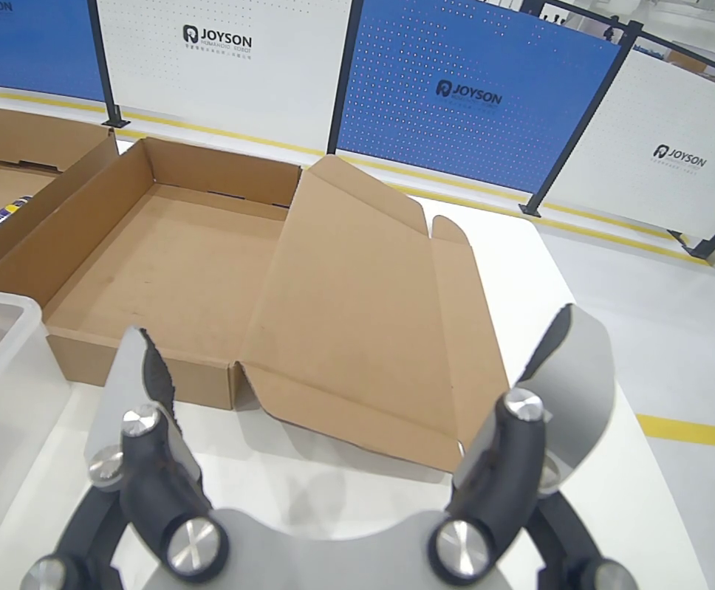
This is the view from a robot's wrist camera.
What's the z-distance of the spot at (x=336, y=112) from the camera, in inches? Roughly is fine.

87

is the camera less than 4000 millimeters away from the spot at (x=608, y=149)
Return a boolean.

true

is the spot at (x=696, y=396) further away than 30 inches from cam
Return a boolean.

true

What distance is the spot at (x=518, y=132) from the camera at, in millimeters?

2250

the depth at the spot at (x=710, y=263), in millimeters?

2600

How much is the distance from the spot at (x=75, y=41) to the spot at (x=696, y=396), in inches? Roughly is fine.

149

